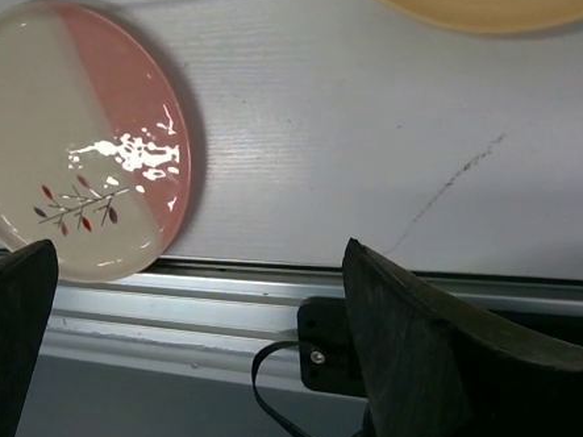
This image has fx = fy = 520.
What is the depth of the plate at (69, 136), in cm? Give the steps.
Actual size ≈ 20.9 cm
Edges: (18, 6), (120, 276)
Size in the image = √((120 - 18)² + (276 - 6)²) = 289 px
Depth = focal length × actual size / size in the image = 520 × 20.9 / 289 = 37.6 cm
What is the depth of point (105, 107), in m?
0.36
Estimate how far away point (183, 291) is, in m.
0.39
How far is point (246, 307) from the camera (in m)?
0.38
